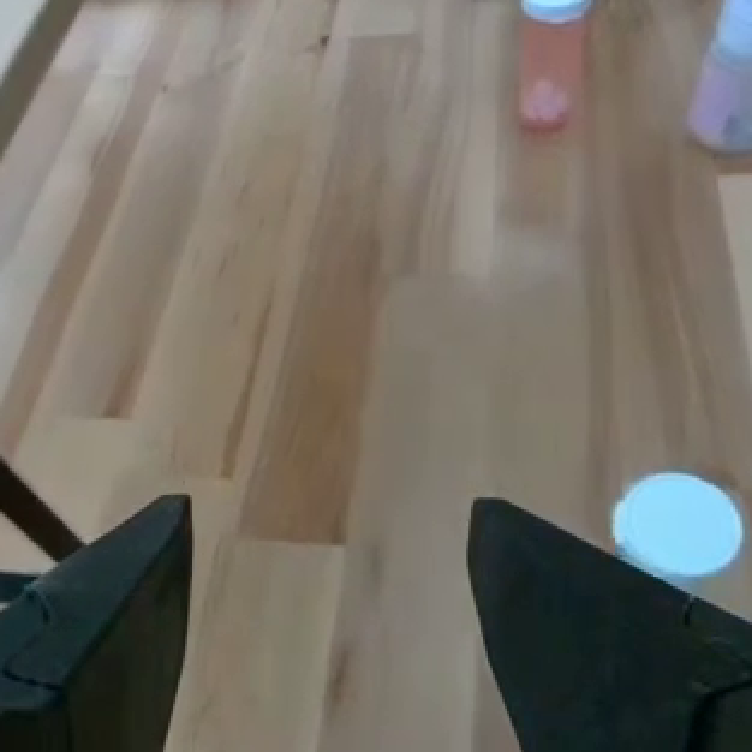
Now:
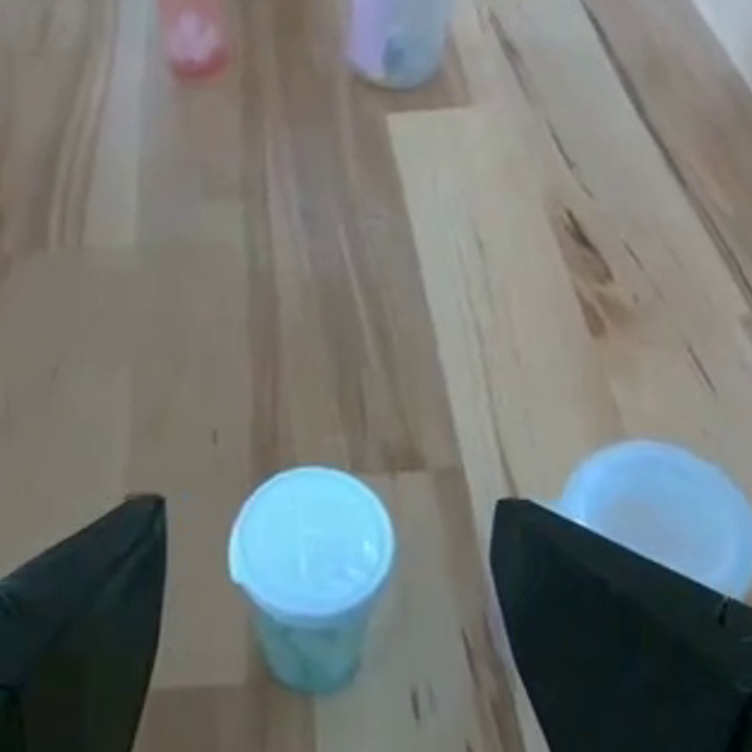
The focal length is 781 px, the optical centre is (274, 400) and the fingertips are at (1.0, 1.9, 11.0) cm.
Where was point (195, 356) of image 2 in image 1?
[541, 374]
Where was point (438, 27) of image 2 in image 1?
out of view
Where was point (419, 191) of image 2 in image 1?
[745, 248]
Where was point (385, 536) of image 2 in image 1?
[736, 532]
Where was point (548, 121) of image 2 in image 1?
out of view
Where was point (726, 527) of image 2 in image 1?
out of view
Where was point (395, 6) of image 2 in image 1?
[741, 84]
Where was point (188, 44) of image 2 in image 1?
[540, 106]
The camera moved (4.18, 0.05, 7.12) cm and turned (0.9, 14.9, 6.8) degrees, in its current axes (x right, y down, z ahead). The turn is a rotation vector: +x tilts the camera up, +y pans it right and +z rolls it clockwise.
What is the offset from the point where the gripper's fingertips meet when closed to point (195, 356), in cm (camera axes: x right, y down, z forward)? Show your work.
Match in image 1: (541, 374)
Lens distortion: small
Corrected for the turn = (541, 374) rotated by (-0.9, -14.9, -6.8) degrees = (325, 369)
Disparity in x = 325 - 195 = 130 px
Pixels from centre = 325 - 274 = 51 px
Depth = (focal length * move right - pixels from centre * move ahead) / disparity = (781 * 4.18 - 51 * 7.12) / 130 = (3264.58 - 363.12) / 130 = 2901.46 / 130 = 22.3 cm
Right of the camera = (x - centre x) * depth / focal length = (195 - 274) * 22.3 / 781 = -2.3 cm
Down from the camera = (y - centre y) * depth / focal length = (356 - 400) * 22.3 / 781 = -1.3 cm
Offset = (right, down, depth) - fingertips = (-2.3, -1.3, 22.3) - (1.0, 1.9, 11.0) = (-3.3, -3.2, 11.3) cm
Would the fingertips close on that exact spot? no
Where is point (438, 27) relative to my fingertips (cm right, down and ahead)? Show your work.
Match in image 1: out of view, so can't triangulate
Depth ≈ 27.0 cm
Right of the camera = (x - centre x) * depth / focal length = (438 - 274) * 27.0 / 781 = 5.7 cm
Down from the camera = (y - centre y) * depth / focal length = (27 - 400) * 27.0 / 781 = -12.9 cm
Offset = (right, down, depth) - fingertips = (5.7, -12.9, 27.0) - (1.0, 1.9, 11.0) = (4.7, -14.8, 16.0) cm
Would the fingertips close on that exact spot? no
